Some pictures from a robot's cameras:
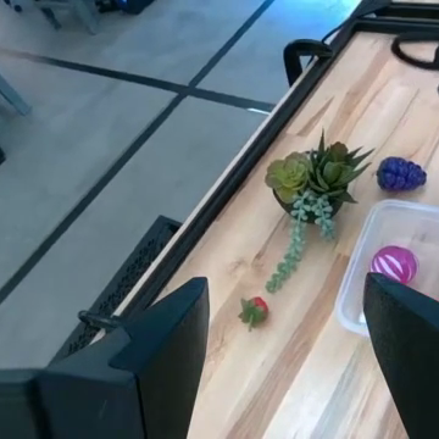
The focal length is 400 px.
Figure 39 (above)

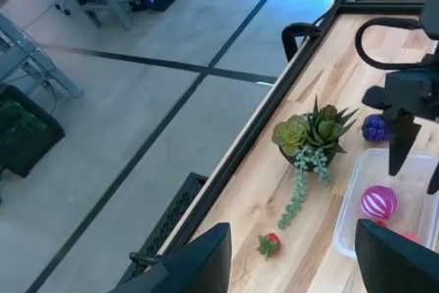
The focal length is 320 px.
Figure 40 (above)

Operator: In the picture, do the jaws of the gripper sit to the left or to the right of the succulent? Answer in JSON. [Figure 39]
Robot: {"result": "left"}
